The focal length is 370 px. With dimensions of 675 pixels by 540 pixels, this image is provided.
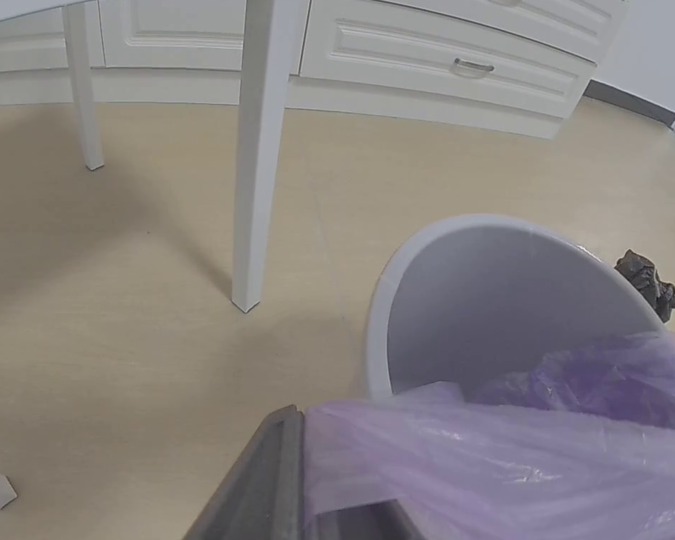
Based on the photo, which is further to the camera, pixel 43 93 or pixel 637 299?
pixel 43 93

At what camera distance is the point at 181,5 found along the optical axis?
20.82 inches

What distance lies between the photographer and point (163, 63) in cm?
60.8

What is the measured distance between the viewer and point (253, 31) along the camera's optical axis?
0.652ft

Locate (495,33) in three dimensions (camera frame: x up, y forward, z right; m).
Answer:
(0.509, 0.689, 0.362)

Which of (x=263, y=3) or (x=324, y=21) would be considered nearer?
(x=263, y=3)

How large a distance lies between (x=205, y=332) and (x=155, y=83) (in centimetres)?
56.4

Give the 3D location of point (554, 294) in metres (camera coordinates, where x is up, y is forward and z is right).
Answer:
(-0.022, 0.269, 0.169)

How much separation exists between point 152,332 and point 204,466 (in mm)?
157

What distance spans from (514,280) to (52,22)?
835mm

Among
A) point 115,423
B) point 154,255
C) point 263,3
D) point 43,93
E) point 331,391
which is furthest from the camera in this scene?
point 43,93

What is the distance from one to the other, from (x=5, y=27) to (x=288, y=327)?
0.775 meters

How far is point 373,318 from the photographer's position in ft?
0.575

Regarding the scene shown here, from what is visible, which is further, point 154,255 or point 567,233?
point 567,233

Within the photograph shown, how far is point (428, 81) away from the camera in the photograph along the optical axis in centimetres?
77.2

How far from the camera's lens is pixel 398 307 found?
215 millimetres

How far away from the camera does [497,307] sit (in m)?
0.292

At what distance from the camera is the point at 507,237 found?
0.253 metres

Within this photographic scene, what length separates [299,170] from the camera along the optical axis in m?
0.630

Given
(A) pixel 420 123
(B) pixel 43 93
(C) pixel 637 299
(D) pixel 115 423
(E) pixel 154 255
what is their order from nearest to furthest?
(C) pixel 637 299 → (D) pixel 115 423 → (E) pixel 154 255 → (B) pixel 43 93 → (A) pixel 420 123

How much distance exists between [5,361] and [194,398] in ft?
0.722

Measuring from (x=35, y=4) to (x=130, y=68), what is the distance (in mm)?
675

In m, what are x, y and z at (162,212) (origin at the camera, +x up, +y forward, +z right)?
(0.080, 0.495, -0.253)
